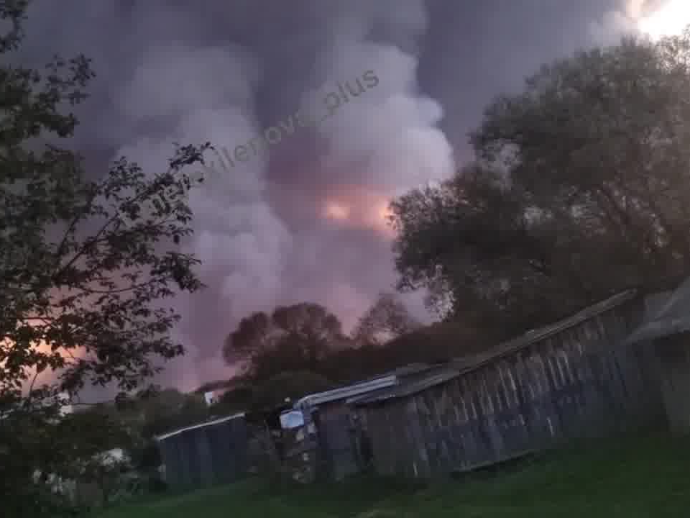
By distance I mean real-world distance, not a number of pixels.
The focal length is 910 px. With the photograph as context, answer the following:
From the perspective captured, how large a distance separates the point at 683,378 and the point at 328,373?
47503 millimetres

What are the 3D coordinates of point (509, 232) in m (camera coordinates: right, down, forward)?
(8.30, -1.36, 46.23)

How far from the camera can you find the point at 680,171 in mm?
36831

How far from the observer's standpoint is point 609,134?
122 ft

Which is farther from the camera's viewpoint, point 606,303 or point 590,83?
point 590,83

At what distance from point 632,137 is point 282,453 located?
20.2m

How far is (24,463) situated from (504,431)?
60.8 feet

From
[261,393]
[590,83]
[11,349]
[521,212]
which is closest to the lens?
[11,349]

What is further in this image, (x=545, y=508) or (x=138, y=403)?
(x=545, y=508)

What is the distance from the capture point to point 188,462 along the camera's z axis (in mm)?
48751

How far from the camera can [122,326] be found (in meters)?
10.4

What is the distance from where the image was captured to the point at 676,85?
121ft

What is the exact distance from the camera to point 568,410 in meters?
25.1

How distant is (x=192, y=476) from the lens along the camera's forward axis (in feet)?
159

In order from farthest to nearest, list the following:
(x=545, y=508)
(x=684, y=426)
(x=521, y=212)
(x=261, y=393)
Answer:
(x=261, y=393), (x=521, y=212), (x=684, y=426), (x=545, y=508)

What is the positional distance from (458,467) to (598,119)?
1796 cm

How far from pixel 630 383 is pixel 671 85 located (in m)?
16.4

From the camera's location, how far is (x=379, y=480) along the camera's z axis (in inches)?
1181

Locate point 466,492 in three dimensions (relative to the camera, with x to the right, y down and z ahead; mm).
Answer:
(2992, 5768, 22562)

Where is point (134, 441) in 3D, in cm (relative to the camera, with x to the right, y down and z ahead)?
(-239, 207, 1024)

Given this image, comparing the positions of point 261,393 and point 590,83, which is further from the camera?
point 261,393

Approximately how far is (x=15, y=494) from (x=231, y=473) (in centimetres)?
4049

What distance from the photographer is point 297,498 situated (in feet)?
100
